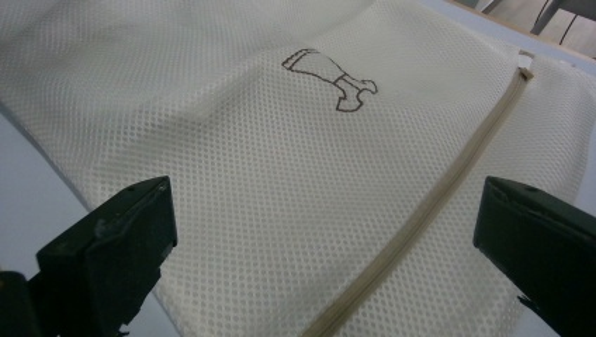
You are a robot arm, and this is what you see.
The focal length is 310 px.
Which is nearer in depth, the zipper located at (x=435, y=204) or the point at (x=491, y=129)?
=> The zipper located at (x=435, y=204)
camera to the point at (x=457, y=34) distance pls
=> 0.313 m
Find the distance between the point at (x=430, y=61) and the zipper located at (x=435, y=204).
=> 0.164 m
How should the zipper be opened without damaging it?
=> hold the fabric steady, pull the slider gently
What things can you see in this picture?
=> mesh fabric, a zipper, a table, gripper fingers
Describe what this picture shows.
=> A piece of white mesh fabric with a beige zipper and a dark outline drawing on it lies spread on a pale table between two dark gripper fingers.
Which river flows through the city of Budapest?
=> The Danube flows through Budapest.
